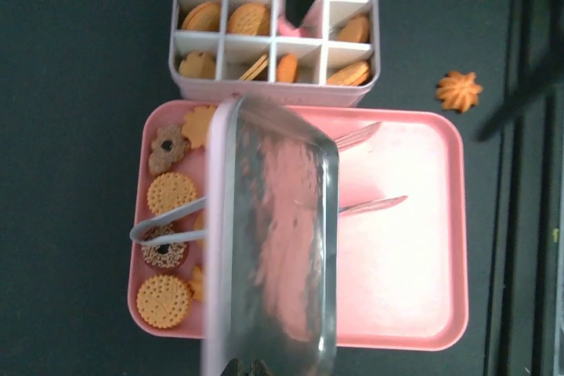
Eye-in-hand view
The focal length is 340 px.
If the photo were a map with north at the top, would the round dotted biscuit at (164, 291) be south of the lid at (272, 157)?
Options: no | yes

yes

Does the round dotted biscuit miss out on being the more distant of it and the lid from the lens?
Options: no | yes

no

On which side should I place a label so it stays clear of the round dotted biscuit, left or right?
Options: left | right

right

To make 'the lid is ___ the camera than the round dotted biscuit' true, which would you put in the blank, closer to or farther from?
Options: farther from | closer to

closer to

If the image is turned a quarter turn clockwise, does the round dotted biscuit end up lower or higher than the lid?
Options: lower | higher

higher

